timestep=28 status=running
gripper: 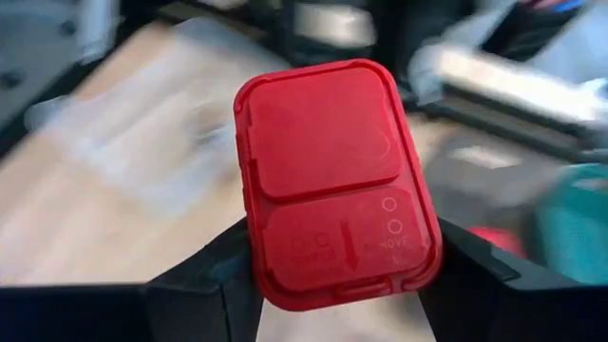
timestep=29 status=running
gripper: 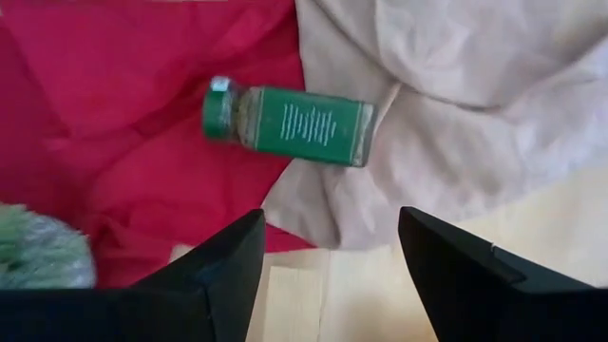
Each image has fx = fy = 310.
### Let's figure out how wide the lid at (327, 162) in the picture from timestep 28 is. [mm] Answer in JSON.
{"estimate_mm": 49}

